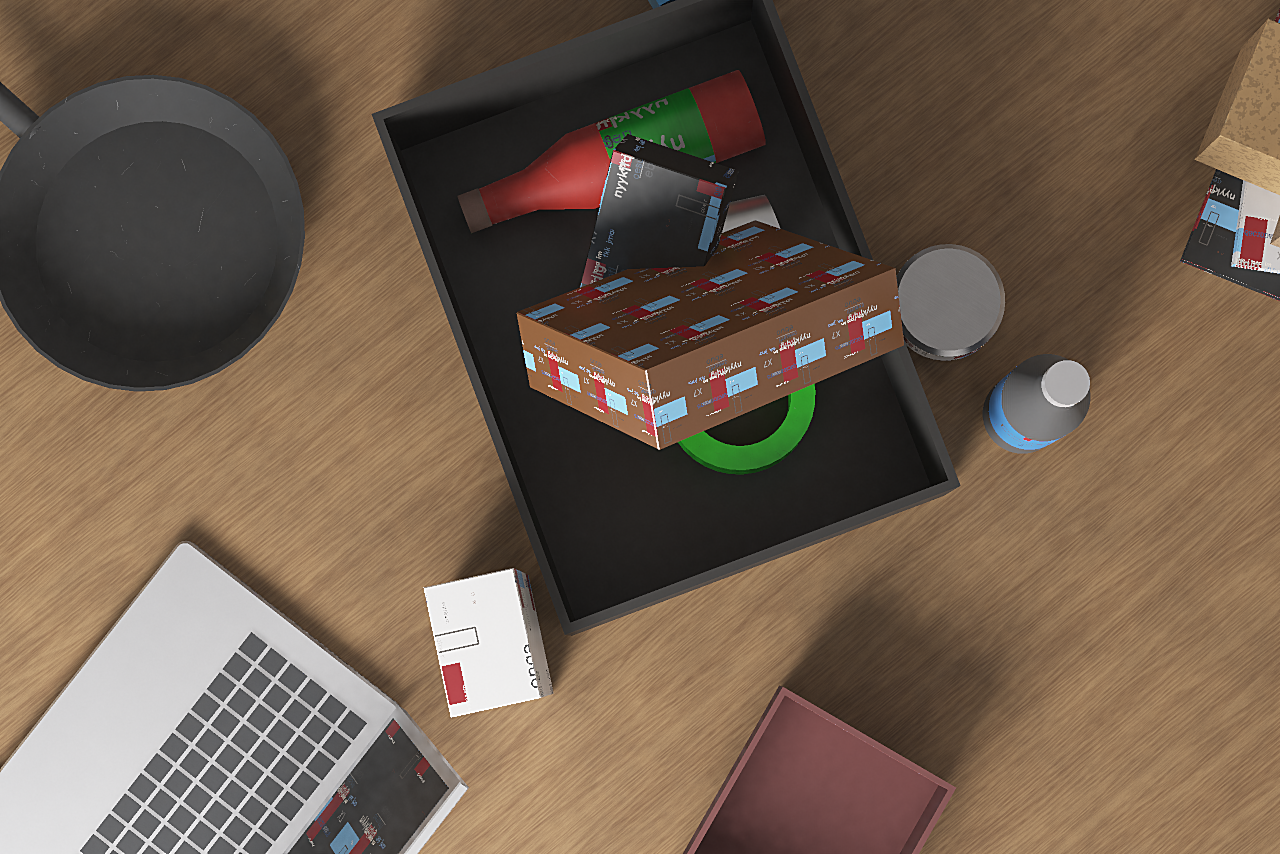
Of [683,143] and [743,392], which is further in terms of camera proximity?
[683,143]

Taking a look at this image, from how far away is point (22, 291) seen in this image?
6.389 ft

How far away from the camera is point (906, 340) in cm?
193.6

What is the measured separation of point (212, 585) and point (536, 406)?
0.279m

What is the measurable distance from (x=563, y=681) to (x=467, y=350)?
0.273 metres

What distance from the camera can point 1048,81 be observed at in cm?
197.4

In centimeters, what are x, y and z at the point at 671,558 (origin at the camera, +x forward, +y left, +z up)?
(194.4, -2.4, -9.9)

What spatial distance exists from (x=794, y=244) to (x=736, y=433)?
0.592 ft

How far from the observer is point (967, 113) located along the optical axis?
197.3 cm

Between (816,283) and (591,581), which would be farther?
(591,581)

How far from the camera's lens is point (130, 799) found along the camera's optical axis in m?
1.925

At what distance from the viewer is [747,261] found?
1821 mm

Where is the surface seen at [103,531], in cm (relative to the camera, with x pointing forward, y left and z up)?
(195.6, 40.7, -7.9)

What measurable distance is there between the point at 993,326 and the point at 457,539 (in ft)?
1.423

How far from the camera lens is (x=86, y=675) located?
1.935 metres

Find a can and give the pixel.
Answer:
[949, 301]

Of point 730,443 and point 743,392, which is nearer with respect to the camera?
point 743,392

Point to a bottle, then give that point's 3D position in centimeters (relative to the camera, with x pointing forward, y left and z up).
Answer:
(585, 152), at (191.2, 4.0, 20.4)

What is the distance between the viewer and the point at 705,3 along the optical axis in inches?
73.79
